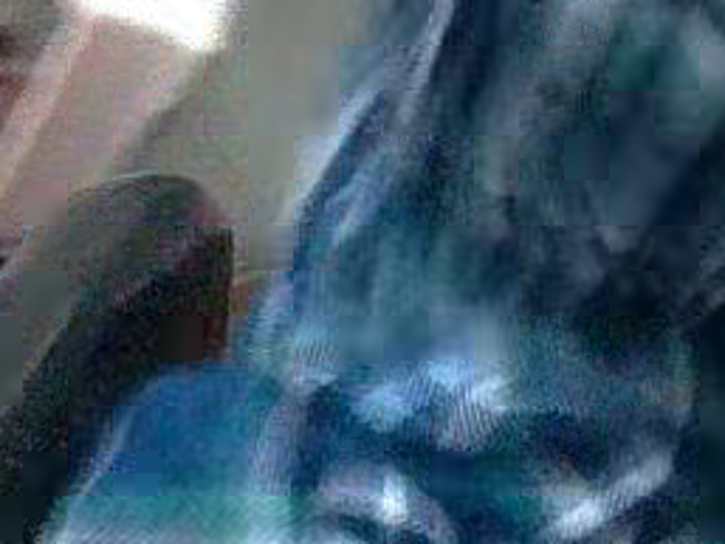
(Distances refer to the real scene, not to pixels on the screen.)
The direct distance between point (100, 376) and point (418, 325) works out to 20 millimeters.
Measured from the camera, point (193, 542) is 66 millimeters away.
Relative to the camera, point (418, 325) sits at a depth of 78 millimeters.
